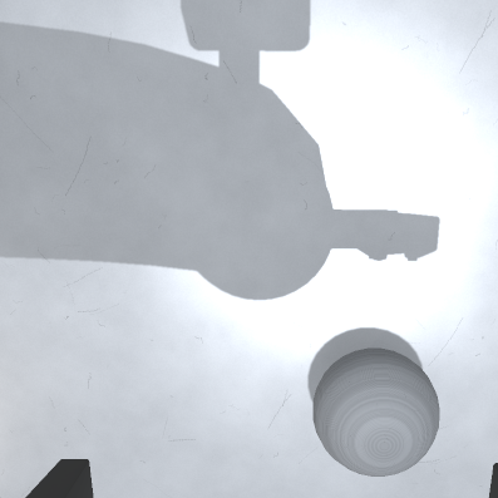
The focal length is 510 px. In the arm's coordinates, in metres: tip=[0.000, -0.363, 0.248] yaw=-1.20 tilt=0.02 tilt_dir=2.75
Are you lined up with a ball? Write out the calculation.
Ball: pixel (375, 412)
Spot straight below the gripper: (298, 277)
Error right in the picture ≈ 0.038 m
Error up in the picture ≈ -0.048 m
Picture right, in the arm's axes = (cos(yaw), sin(yaw)) = (cos(-1.20), sin(-1.20)) = (0.362, -0.932)
Picture up, in the arm's axes = (-sin(yaw), cos(yaw)) = (0.932, 0.362)
Move = error right × picture right + error up × picture up = 0.038 × (0.362, -0.932) + (-0.048) × (0.932, 0.362) = (-0.031, -0.053) m
Target = tip + move = (0.000, -0.363) + (-0.031, -0.053) = (-0.031, -0.416) m
Distance to move = √((-0.031)² + (-0.053)²) = 0.061 m
Lined up (within 0.02 m)? 0.061 ≥ 0.02, so no
